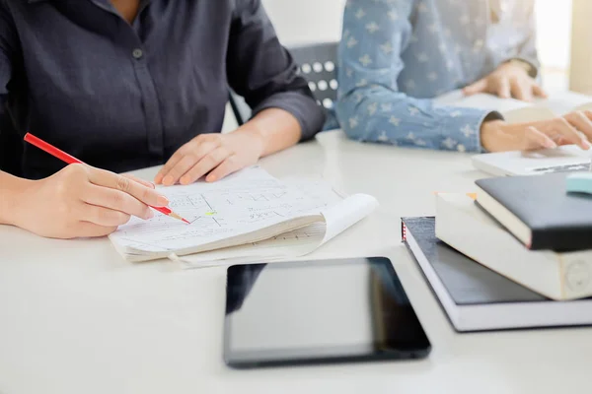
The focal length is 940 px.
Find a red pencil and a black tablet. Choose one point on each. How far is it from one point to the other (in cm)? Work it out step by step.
Red pencil: at (76, 161), depth ~ 87.4 cm
Black tablet: at (319, 314), depth ~ 68.3 cm
Gap in the image plane ~ 25.2 cm
Depth gap = 87.4 - 68.3 = 19.1 cm
Distance = sqrt(gap in the image plane**2 + depth gap**2) = sqrt(25.2**2 + 19.1**2) = 31.6 cm
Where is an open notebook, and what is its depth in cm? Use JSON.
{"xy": [242, 220], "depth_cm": 84.9}
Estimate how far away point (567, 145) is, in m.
1.017
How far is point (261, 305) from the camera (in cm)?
69.9
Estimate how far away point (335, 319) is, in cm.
67.5
